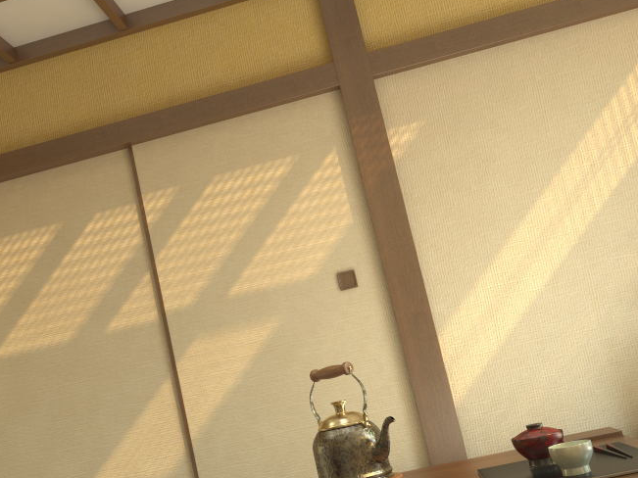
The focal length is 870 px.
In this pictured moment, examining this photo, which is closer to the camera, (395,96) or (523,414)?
(523,414)

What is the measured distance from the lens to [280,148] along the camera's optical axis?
502cm

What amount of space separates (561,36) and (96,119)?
269 centimetres

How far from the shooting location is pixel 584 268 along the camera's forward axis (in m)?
4.75

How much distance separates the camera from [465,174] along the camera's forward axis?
192 inches

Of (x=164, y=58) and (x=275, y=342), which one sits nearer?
(x=275, y=342)

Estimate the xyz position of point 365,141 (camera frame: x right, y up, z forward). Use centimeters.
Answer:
(25, 54, 489)

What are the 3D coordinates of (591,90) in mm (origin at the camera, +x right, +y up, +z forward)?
(1467, 800, 4882)

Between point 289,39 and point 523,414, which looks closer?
point 523,414

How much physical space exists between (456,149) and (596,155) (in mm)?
734

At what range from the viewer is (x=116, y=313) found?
197 inches

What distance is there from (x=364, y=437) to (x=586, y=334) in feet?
9.81

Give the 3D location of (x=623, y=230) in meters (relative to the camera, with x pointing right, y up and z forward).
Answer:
(1.61, 0.04, 4.76)

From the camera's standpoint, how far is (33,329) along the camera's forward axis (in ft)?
16.5

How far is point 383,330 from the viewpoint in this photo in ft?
15.8

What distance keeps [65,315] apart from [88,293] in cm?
20

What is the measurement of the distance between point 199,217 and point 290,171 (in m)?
0.59

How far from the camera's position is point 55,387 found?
4.97 metres

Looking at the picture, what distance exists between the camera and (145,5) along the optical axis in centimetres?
512

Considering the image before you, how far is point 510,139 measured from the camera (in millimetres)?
4888

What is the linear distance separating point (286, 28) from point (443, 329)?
195 cm
